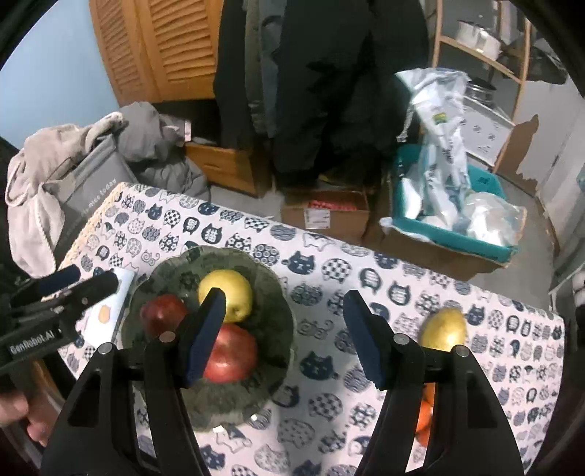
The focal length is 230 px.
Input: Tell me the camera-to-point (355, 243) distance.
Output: Around 73.3 cm.
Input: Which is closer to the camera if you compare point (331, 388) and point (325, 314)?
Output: Point (331, 388) sits closer.
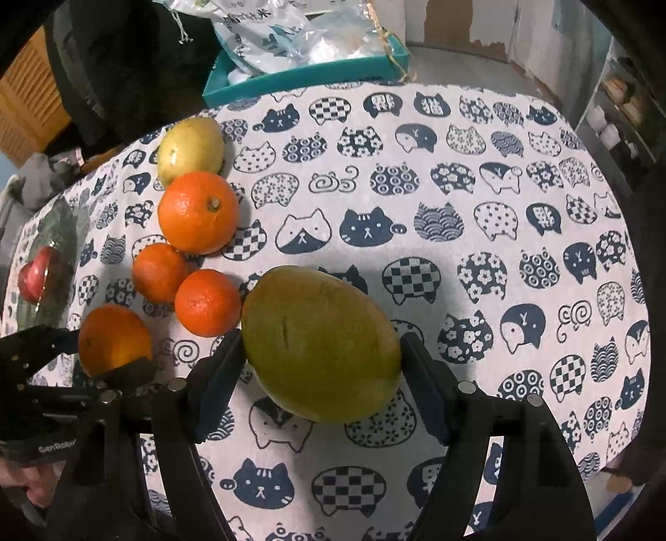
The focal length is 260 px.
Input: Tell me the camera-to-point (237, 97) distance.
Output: Around 33.9 cm.
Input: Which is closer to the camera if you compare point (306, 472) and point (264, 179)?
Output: Point (306, 472) sits closer.
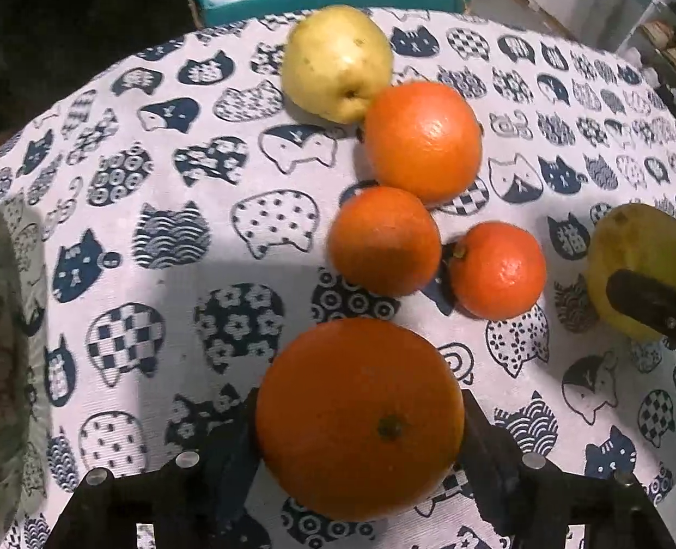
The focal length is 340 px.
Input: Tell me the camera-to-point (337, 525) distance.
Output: Around 11.0 cm.
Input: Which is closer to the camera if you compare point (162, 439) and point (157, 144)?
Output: Point (162, 439) sits closer.
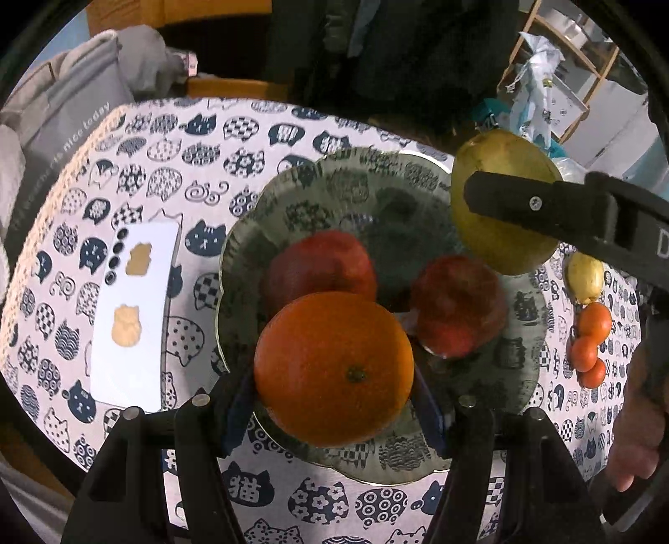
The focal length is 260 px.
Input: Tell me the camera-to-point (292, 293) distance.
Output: Around 13.4 cm.
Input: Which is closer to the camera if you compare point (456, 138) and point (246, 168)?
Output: Point (246, 168) sits closer.
